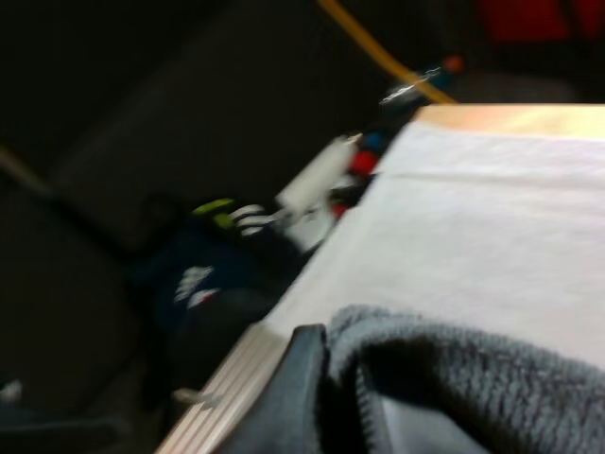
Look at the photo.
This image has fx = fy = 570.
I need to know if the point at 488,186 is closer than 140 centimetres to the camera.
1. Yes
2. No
1.
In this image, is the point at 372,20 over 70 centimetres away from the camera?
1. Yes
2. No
1.
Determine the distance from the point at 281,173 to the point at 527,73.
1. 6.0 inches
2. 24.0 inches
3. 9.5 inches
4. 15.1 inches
2.
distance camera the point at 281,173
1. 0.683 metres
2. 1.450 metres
2.
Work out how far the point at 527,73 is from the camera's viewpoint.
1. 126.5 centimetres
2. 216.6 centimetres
1.
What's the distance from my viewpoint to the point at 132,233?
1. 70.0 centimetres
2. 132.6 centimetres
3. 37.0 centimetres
2.
